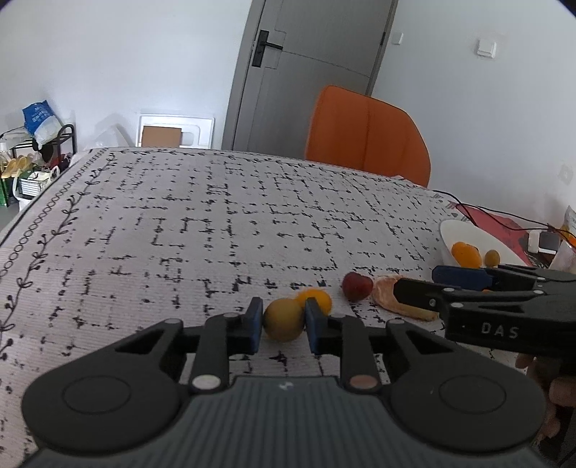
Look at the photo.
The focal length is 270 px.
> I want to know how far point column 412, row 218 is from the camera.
0.374m
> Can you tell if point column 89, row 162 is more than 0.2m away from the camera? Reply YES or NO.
YES
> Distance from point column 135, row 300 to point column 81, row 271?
0.056m
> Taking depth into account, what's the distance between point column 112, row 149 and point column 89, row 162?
0.066m
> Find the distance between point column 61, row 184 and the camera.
0.244m
